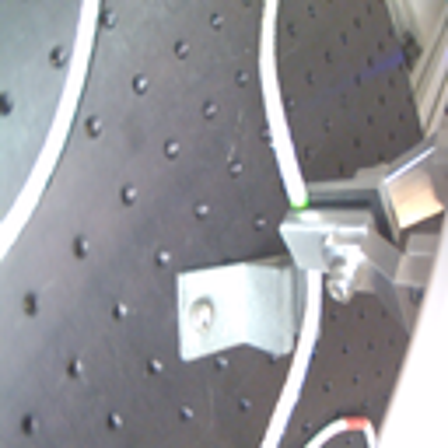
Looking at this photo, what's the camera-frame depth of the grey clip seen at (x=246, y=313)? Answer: 17 cm
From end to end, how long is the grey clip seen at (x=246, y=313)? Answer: 5 cm
